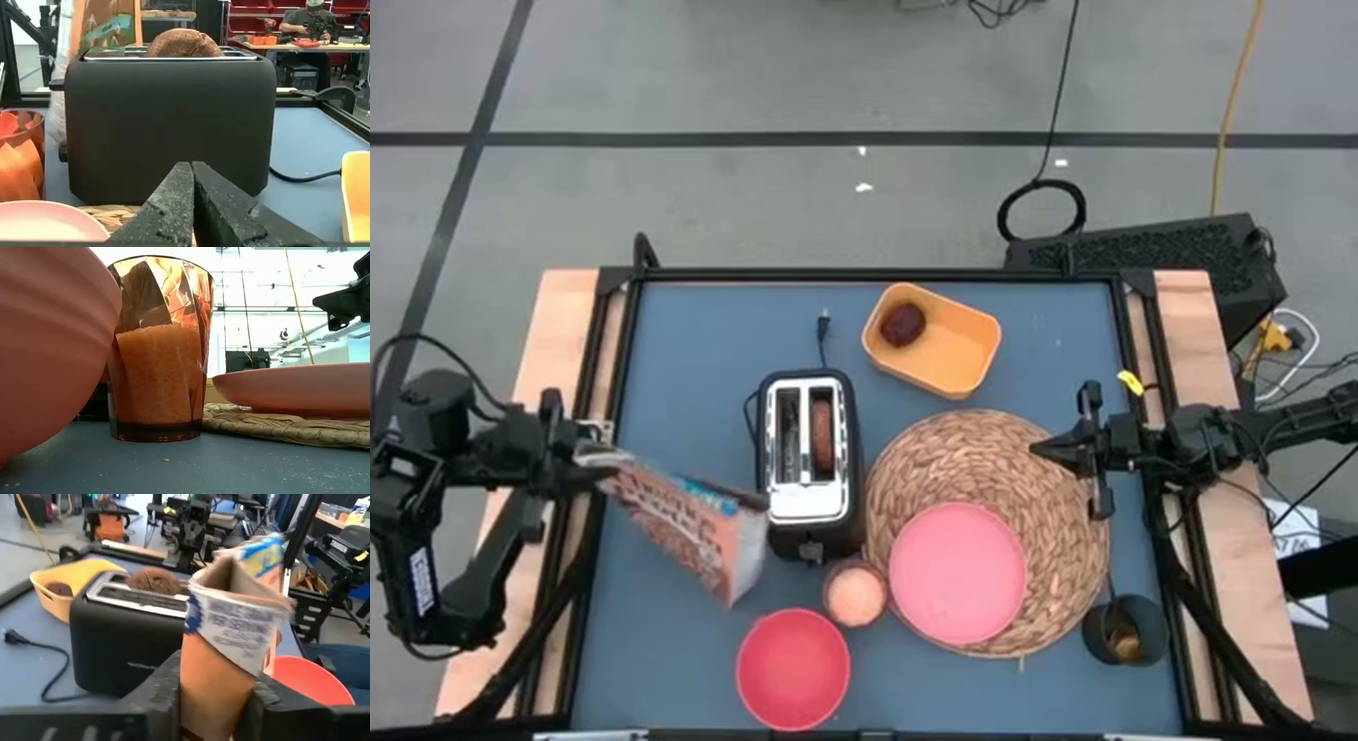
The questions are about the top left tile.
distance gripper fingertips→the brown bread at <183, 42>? about 0.253 m
